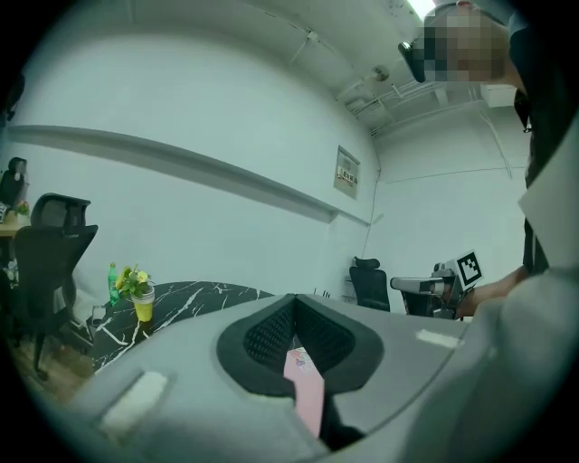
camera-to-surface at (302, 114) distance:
1.1 metres.
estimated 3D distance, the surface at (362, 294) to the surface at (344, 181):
1.3 metres.
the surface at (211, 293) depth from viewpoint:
0.6 metres.
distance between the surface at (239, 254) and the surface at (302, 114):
1.5 metres.
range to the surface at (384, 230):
1.6 metres.
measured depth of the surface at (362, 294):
1.3 metres.
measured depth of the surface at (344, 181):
1.5 metres.
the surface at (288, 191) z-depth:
1.2 metres.
